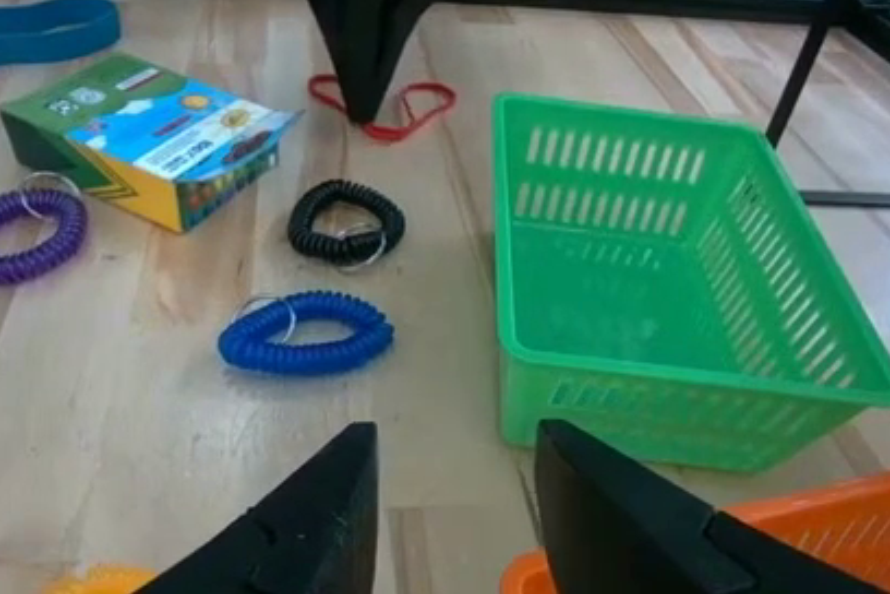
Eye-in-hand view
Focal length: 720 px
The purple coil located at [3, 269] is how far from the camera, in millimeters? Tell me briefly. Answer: Somewhere near 264 millimetres.
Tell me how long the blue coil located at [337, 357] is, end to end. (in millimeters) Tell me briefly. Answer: Roughly 59 millimetres at its longest.
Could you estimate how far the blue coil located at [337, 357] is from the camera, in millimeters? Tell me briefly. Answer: About 247 millimetres.
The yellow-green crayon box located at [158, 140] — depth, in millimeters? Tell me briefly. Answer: It's 297 millimetres away.
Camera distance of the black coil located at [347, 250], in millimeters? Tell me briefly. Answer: Estimated at 289 millimetres.
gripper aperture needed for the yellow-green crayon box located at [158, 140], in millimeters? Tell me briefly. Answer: 107 millimetres, roughly.
